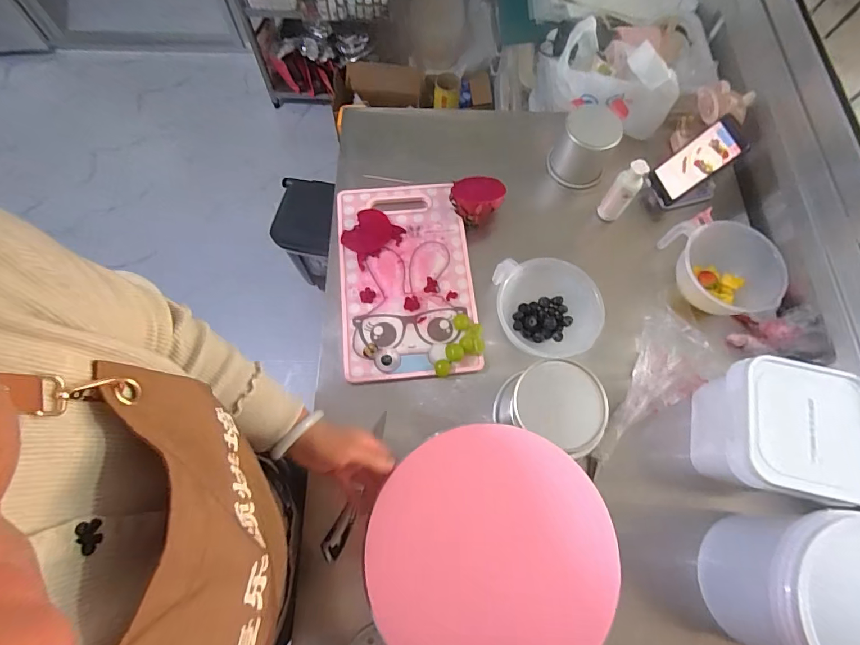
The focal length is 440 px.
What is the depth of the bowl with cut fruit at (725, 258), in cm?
71.8
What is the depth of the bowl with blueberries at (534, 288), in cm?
69.1
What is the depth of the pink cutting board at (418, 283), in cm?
75.3
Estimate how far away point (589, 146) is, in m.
0.751
